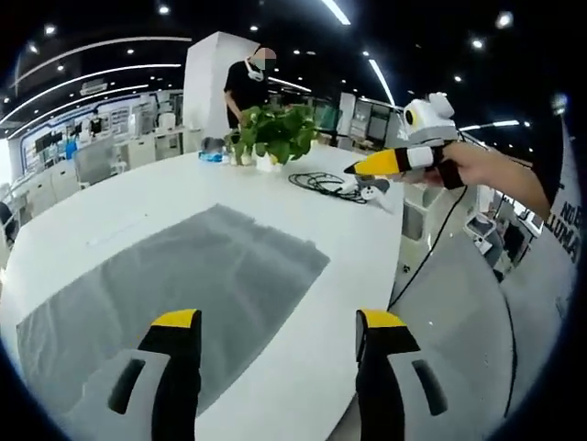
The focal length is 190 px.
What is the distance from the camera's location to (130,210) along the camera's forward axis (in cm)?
43.7

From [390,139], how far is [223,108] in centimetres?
478.6

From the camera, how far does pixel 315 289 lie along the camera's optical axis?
0.309 metres

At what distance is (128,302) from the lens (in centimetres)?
21.5

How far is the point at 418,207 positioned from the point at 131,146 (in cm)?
301.9

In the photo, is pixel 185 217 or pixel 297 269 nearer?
pixel 297 269

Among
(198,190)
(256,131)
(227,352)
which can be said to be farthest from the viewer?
(256,131)

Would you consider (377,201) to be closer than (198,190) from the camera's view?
No

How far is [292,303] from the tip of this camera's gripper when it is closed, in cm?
17.2

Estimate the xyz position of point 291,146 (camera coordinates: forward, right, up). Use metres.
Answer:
(0.670, 0.015, 0.281)

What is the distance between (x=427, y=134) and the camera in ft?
0.595

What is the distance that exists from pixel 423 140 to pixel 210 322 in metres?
0.383

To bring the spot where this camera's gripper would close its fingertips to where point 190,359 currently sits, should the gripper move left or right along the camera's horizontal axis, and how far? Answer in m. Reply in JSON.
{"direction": "left", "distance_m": 0.038}

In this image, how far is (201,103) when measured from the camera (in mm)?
2604

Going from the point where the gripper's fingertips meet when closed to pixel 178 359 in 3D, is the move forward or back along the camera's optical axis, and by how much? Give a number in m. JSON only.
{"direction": "back", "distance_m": 0.070}

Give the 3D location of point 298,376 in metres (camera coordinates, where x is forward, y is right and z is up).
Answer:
(0.183, 0.014, -0.184)

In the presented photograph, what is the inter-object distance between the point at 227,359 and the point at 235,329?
0.156ft

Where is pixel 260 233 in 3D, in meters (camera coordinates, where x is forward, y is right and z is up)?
(0.426, -0.060, -0.022)

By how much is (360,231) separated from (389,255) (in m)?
0.108

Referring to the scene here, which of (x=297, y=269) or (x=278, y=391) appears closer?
(x=278, y=391)

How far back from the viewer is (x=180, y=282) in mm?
278

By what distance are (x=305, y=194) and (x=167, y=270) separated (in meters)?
0.486

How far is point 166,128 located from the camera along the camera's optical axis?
2.323 m

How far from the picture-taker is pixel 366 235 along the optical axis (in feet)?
1.555

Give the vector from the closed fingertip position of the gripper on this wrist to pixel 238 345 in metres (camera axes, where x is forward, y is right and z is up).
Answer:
(0.085, -0.059, -0.105)

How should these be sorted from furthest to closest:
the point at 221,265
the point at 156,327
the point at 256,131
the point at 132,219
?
the point at 256,131 → the point at 132,219 → the point at 221,265 → the point at 156,327

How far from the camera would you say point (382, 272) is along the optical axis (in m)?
0.359
